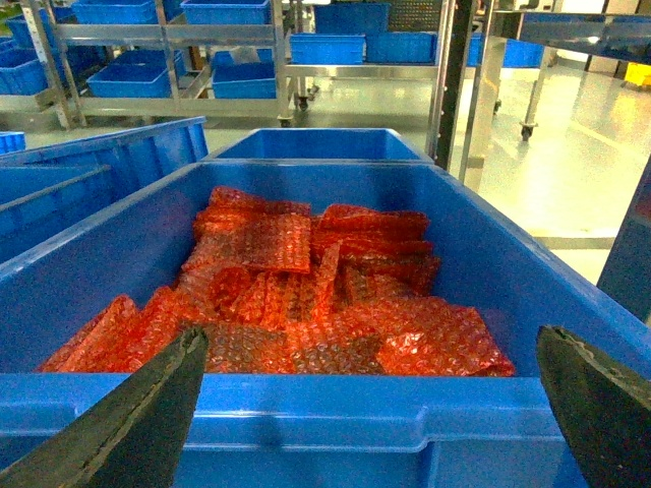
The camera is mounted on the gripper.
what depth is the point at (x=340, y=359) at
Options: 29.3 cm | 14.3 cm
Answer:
29.3 cm
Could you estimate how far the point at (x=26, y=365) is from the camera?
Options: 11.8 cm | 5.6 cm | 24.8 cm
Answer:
24.8 cm
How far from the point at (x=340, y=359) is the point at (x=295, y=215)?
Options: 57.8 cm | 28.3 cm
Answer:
28.3 cm
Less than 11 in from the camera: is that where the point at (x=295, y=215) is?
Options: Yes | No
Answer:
No
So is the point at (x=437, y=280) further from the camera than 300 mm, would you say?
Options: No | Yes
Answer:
Yes
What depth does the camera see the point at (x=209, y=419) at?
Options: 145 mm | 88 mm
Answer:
145 mm
